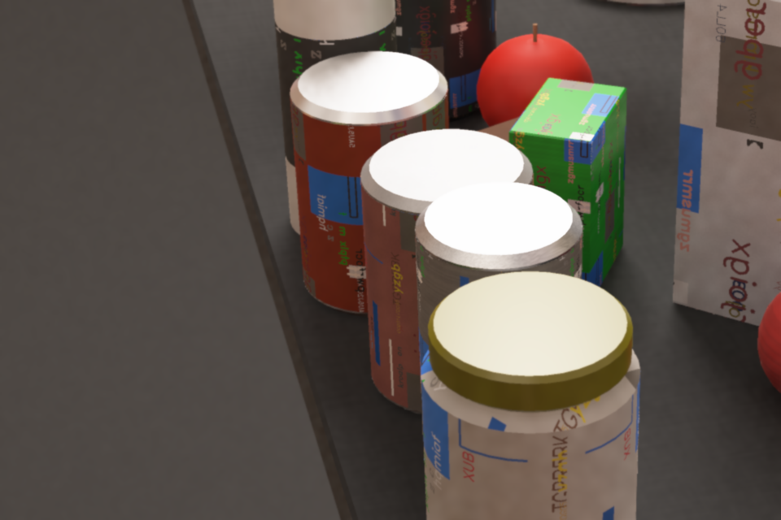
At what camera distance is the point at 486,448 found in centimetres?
64.7

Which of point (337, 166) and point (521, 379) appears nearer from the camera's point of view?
point (521, 379)

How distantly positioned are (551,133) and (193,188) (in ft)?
6.504

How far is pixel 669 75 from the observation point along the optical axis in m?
1.136

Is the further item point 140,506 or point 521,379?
point 140,506

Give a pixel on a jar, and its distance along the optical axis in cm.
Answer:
[530,402], 63.7 cm

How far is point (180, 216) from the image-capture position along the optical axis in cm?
275.5

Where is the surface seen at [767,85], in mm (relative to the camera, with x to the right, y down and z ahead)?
(165, -77, 834)

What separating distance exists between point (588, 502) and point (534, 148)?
0.262m

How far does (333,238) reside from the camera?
89.7 cm

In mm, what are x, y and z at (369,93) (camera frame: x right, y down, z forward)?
(-10, -77, 878)

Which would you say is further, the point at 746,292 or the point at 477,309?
the point at 746,292

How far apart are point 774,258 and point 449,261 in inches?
8.30

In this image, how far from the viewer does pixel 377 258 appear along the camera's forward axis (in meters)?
0.816

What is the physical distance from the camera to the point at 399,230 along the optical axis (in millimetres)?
797

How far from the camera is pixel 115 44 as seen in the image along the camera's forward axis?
329.2 cm

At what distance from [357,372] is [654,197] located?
220 millimetres

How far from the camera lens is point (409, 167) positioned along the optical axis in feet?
2.670
